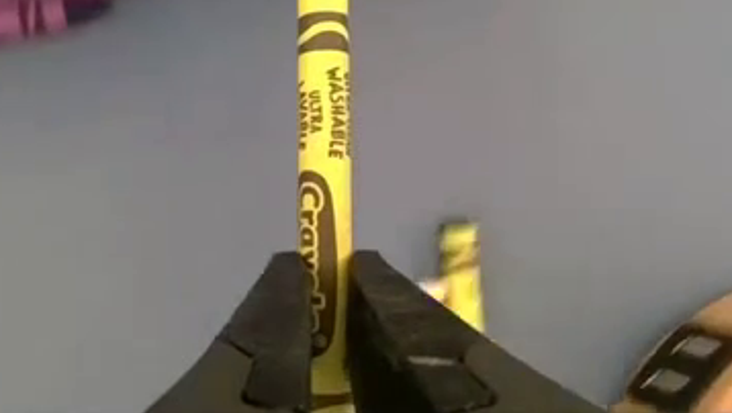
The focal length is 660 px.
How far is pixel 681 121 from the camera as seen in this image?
0.20m

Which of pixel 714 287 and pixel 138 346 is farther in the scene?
pixel 714 287

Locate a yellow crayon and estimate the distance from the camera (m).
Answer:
(317, 185), 0.103 m

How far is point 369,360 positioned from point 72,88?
0.12 metres

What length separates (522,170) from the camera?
7.62 inches

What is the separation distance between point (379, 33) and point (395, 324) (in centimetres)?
12.3

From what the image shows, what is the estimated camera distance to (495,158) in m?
0.19

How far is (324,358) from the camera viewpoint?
9.8cm

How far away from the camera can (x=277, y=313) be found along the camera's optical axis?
0.268 feet

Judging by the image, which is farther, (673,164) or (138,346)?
(673,164)

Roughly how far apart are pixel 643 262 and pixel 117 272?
145mm

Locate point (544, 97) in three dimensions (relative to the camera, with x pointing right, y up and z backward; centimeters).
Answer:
(4.9, 3.1, -19.6)

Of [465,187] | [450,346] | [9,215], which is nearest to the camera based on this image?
[450,346]

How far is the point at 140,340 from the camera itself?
0.555 ft

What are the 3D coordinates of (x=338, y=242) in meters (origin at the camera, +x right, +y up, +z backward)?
(-0.004, -0.005, -0.102)

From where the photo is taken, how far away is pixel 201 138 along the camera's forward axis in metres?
0.17

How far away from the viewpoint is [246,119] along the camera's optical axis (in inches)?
7.00
